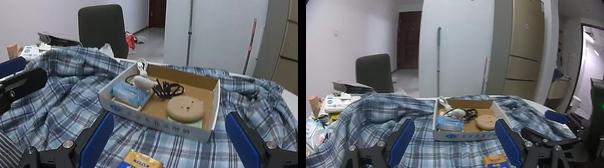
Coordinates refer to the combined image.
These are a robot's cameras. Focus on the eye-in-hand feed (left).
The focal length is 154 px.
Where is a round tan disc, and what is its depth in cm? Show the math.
Position in the image: (185, 109)
Endpoints: (166, 111), (204, 107)
Apparent span = √((204 - 166)² + (111 - 107)²) = 38 px
Real span ≈ 8.0 cm
Distance = focal length × real span / apparent span = 154 × 8.0 / 38 = 32.4 cm
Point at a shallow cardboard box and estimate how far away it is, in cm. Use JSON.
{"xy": [154, 124], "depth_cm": 27.2}
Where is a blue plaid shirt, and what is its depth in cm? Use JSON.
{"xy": [64, 103], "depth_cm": 30.0}
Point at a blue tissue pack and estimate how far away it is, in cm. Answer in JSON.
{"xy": [129, 94], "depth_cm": 32.6}
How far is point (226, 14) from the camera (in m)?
1.255
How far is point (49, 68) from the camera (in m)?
0.354
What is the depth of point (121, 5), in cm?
278.2
